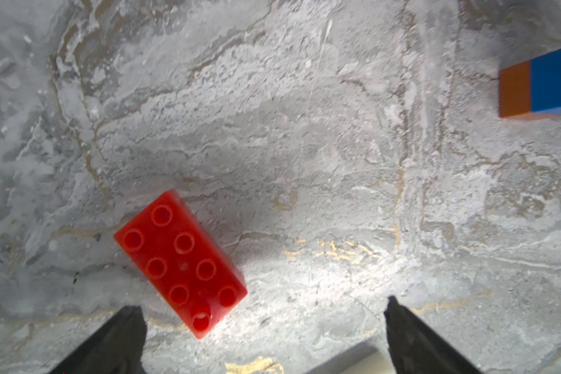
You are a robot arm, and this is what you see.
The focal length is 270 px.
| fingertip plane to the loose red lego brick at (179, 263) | 1.3 inches. |
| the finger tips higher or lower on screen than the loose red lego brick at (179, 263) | Lower. |
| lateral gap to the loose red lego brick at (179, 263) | Left: 1.6 inches. |
